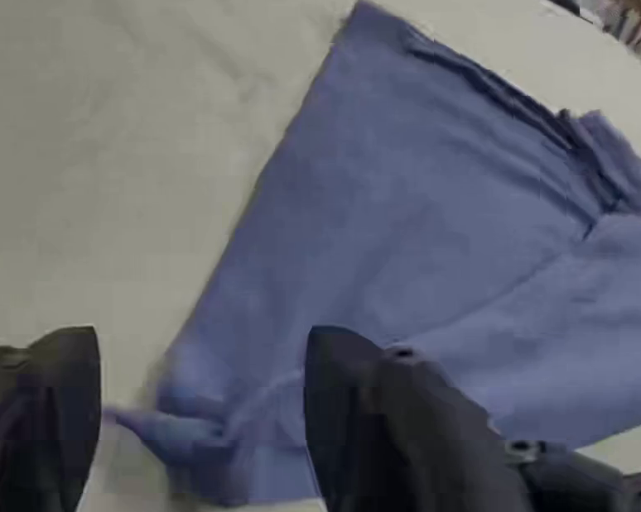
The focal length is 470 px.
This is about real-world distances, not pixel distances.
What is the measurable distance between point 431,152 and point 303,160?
10.6cm

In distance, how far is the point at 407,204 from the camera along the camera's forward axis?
0.912 ft

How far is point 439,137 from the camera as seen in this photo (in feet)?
1.109

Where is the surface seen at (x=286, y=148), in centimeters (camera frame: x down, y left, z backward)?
(-6.1, 1.9, -26.5)

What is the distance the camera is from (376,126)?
0.315 metres

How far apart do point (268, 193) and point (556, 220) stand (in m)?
0.224

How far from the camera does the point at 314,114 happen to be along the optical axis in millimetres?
296

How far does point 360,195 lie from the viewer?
0.266m

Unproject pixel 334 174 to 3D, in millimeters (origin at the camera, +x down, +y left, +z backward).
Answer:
(-45, -9, -268)

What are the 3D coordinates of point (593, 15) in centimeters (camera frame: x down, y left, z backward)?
(-203.2, -279.7, -377.7)

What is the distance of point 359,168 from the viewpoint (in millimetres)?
281

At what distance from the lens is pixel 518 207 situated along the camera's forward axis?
0.324 meters

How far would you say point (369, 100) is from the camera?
335 mm

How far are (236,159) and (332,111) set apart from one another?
94 millimetres

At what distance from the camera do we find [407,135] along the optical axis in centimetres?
32.4
